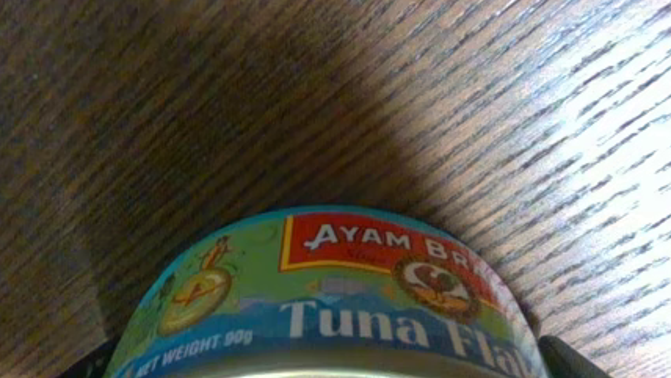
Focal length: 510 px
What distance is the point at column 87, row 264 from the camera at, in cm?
The camera is 8.7cm from the point at column 87, row 264.
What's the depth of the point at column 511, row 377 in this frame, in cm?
The camera is 6.4cm from the point at column 511, row 377.
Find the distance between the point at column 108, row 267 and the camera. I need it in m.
Close to 0.087m.
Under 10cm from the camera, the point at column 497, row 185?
yes
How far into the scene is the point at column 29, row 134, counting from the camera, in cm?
The camera is 7.5cm from the point at column 29, row 134.
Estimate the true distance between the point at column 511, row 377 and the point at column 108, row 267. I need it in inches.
The distance is about 2.6in.
